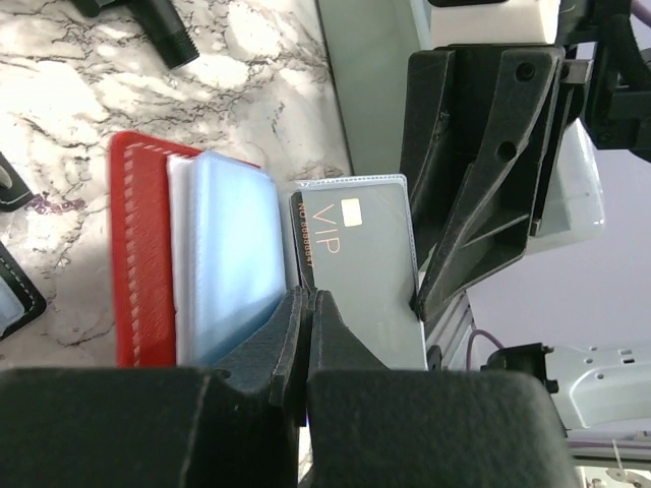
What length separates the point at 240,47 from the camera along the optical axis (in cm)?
31.1

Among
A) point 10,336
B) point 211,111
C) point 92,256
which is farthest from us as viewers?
point 211,111

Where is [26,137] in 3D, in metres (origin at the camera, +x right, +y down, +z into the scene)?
(-0.130, -0.048, 0.169)

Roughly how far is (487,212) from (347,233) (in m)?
0.075

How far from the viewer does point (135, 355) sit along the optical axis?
0.097 m

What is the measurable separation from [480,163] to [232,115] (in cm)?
18.5

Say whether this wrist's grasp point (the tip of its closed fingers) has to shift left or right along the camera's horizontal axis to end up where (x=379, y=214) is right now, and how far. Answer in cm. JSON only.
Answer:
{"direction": "right", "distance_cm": 2.8}

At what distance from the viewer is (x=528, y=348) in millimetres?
407

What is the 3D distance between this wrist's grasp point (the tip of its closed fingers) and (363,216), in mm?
43

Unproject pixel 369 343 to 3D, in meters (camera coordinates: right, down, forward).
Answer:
(0.017, 0.040, 0.168)

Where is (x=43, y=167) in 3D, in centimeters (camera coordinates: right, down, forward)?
(-12.5, -3.6, 17.2)

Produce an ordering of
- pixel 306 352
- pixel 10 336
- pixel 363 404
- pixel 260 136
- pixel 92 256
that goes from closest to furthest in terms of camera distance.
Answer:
pixel 363 404 < pixel 306 352 < pixel 10 336 < pixel 92 256 < pixel 260 136

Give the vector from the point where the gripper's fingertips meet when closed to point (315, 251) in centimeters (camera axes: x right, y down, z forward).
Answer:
(0.2, -1.8, 0.9)

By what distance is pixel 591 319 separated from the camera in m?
0.637

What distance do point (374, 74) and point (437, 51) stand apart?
22.9 centimetres

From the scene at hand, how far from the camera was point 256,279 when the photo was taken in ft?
0.414

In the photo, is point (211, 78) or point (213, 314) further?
point (211, 78)

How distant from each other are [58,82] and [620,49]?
0.954 feet

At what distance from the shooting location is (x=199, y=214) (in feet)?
0.347

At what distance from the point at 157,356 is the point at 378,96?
365 millimetres

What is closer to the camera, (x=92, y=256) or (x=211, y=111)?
(x=92, y=256)

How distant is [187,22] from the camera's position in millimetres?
265

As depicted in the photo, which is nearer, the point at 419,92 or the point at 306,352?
the point at 306,352

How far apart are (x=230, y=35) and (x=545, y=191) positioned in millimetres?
251

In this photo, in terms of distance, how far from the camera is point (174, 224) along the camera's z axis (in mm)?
104

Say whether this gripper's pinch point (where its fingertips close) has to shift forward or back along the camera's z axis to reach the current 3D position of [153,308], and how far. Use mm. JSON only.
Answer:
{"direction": "back", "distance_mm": 49}

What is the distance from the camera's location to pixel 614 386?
34.2 centimetres
